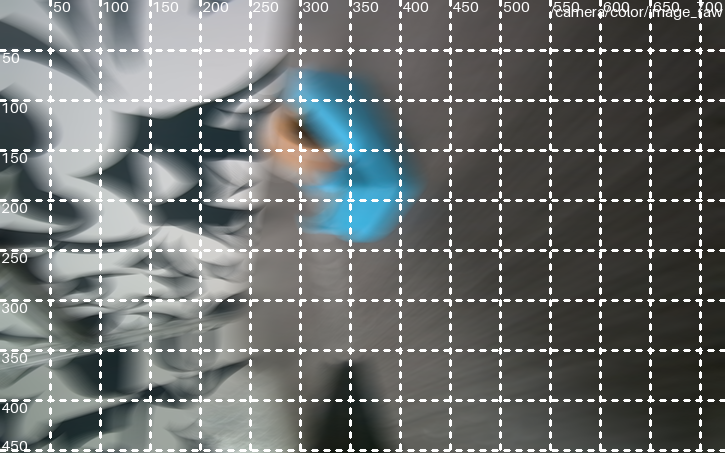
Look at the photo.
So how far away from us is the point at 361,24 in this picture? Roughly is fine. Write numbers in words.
Sixteen centimetres.
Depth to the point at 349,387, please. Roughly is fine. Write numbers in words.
Nine centimetres.
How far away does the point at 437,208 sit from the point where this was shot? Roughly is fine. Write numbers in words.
Twelve centimetres.
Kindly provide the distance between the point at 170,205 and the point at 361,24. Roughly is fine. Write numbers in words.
Forty-nine centimetres.
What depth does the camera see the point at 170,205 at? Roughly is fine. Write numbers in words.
Forty-nine centimetres.
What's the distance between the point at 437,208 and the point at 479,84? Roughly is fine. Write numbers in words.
Five centimetres.
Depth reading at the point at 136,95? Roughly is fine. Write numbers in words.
Thirty-four centimetres.
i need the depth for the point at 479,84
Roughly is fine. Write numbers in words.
Ten centimetres.
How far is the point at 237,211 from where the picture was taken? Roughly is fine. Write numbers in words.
Fifty-six centimetres.
